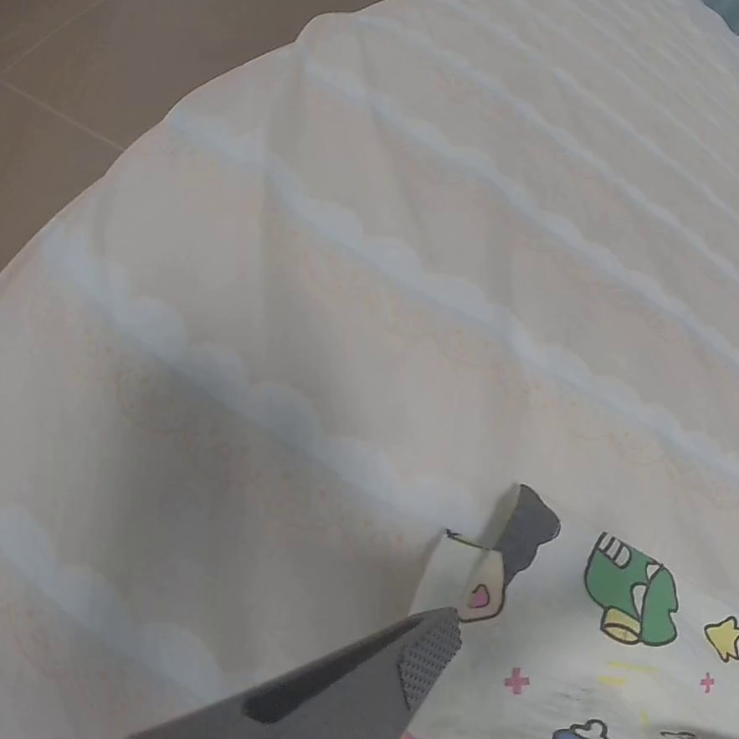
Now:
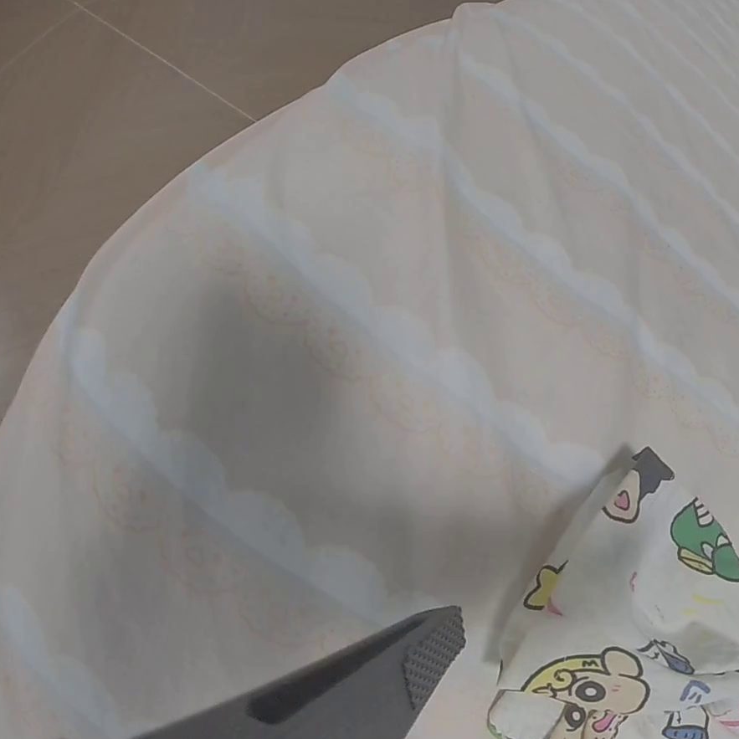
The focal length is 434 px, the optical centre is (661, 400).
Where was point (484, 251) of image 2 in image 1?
[313, 265]
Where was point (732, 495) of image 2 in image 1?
[652, 511]
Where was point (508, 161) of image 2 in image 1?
[348, 163]
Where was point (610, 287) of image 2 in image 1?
[472, 286]
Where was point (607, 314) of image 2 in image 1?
[468, 317]
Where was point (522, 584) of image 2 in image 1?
hidden
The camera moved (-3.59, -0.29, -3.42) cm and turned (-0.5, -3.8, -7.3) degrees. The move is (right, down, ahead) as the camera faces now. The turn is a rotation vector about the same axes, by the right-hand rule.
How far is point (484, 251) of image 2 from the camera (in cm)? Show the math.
Same point in image 1: (313, 265)
Lens distortion: too large to triangulate
Depth ~ 16.9 cm
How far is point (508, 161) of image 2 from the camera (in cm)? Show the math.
Same point in image 1: (348, 163)
Lens distortion: too large to triangulate
Depth ~ 18.9 cm
